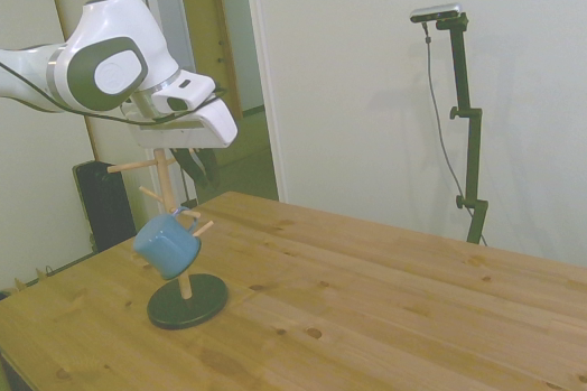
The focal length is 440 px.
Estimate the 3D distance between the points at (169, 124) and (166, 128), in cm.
1.0
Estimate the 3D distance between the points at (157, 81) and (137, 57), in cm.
5.7
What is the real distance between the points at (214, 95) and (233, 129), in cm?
5.9
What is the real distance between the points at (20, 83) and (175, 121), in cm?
21.2
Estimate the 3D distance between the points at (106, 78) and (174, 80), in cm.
11.5
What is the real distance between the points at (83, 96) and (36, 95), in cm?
9.9
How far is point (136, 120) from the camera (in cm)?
73.0
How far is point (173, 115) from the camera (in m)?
0.682
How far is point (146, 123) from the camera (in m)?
0.729
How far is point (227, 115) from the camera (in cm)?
68.0
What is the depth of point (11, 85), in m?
0.584
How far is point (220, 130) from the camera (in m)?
0.663
